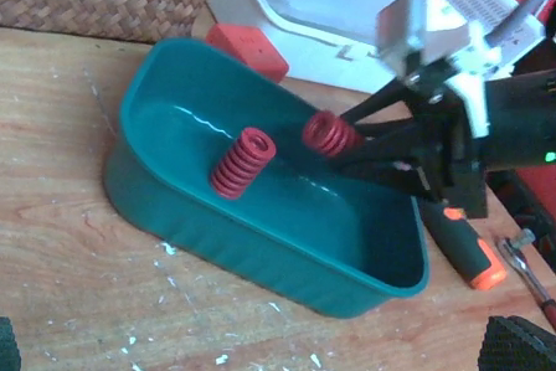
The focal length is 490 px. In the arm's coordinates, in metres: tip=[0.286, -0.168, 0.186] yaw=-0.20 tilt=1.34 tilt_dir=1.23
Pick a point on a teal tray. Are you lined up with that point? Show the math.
Teal tray: pixel (212, 227)
Spot straight below the gripper: below the picture
Gap right in the picture: about 0.047 m
Gap up in the picture: about 0.150 m
Picture right, in the arm's axes = (cos(yaw), sin(yaw)) = (cos(-0.20), sin(-0.20)) = (0.980, -0.199)
Picture up, in the arm's axes = (-sin(yaw), cos(yaw)) = (0.199, 0.980)
Move = gap right * picture right + gap up * picture up = 0.047 * (0.980, -0.199) + 0.150 * (0.199, 0.980) = (0.076, 0.138) m
Target = tip + move = (0.286, -0.168) + (0.076, 0.138) = (0.362, -0.030) m
Length of the move = sqrt(0.076^2 + 0.138^2) = 0.158 m
Lined up (within 0.02 m)? 0.158 >= 0.02, so no
